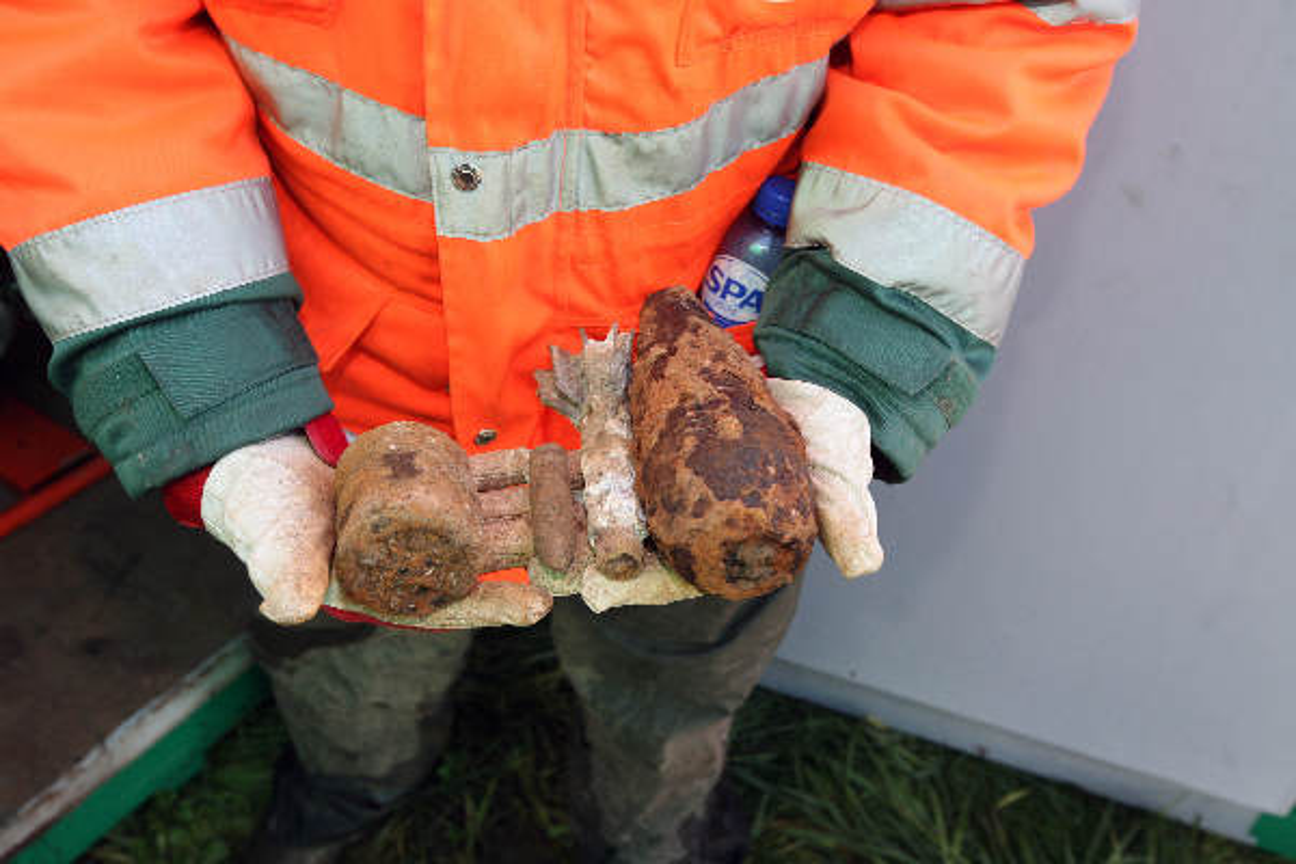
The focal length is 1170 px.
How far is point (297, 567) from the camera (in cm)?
61.8
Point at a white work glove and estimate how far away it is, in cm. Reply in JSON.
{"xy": [303, 538], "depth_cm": 63.1}
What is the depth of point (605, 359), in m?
0.737
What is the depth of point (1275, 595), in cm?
103.1
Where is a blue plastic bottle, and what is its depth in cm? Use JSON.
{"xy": [748, 255], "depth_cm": 79.7}
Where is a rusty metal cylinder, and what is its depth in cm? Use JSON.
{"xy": [716, 456], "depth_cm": 62.4}
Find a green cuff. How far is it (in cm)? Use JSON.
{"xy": [193, 381], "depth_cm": 64.7}
